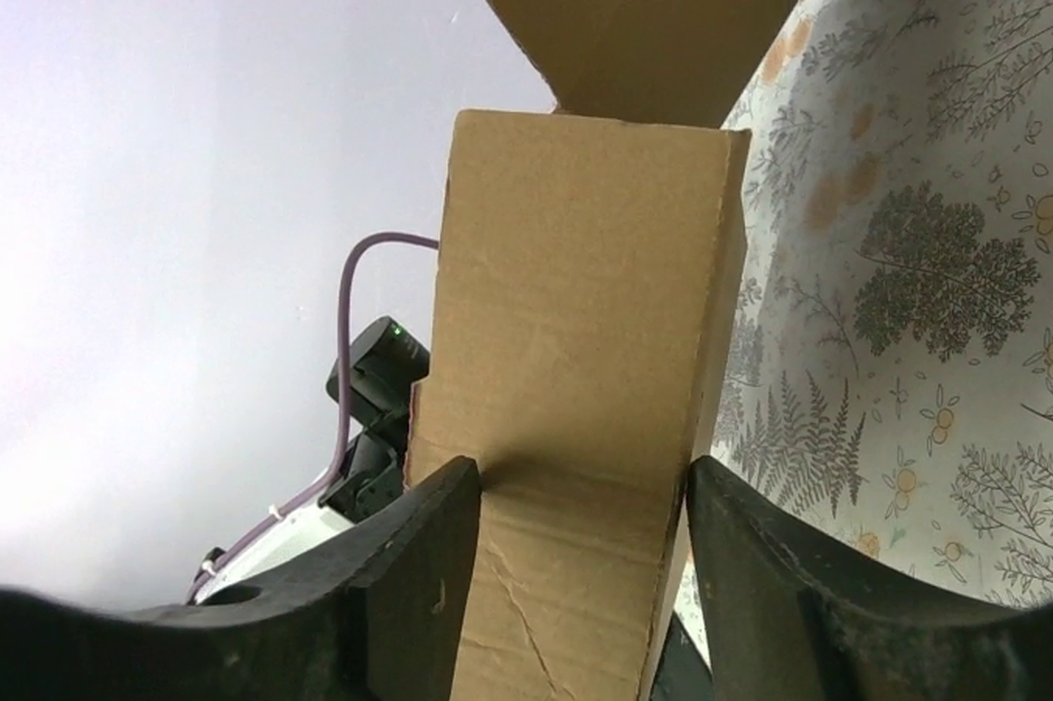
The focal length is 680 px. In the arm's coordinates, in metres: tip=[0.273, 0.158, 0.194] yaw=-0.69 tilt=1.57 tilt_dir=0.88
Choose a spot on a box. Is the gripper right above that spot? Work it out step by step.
Box: pixel (591, 257)
Going straight down, the gripper lands at: (582, 463)
Offset right in the picture ~ 0.038 m
Offset up in the picture ~ 0.023 m
Picture right, in the arm's axes = (cos(yaw), sin(yaw)) = (cos(-0.69), sin(-0.69)) = (0.771, -0.637)
Picture up, in the arm's axes = (-sin(yaw), cos(yaw)) = (0.637, 0.771)
Move = offset right * picture right + offset up * picture up = 0.038 * (0.771, -0.637) + 0.023 * (0.637, 0.771) = (0.044, -0.006) m
New position = tip + move = (0.273, 0.158) + (0.044, -0.006) = (0.317, 0.152) m
Length of the move = sqrt(0.044**2 + (-0.006)**2) = 0.044 m
Lined up (within 0.02 m)? 0.044 >= 0.02, so no
